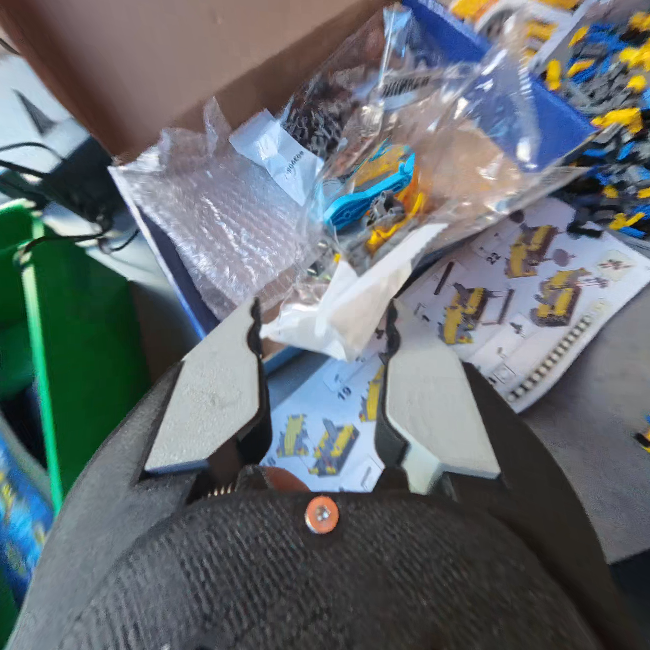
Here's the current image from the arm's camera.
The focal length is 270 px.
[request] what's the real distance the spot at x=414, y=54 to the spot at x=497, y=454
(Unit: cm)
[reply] About 31.8 cm
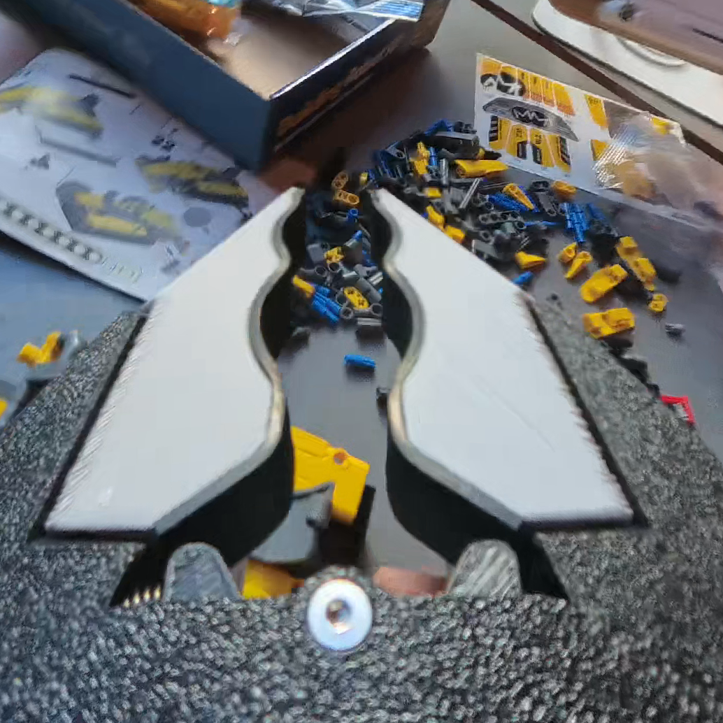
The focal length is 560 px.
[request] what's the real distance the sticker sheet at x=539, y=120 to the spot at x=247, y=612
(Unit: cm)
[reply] About 44.5 cm
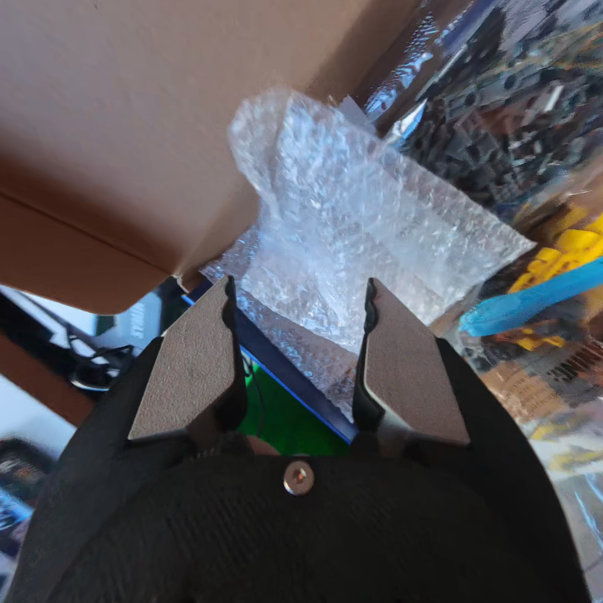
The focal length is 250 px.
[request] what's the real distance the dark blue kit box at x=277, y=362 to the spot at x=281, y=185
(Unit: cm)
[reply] About 13.2 cm
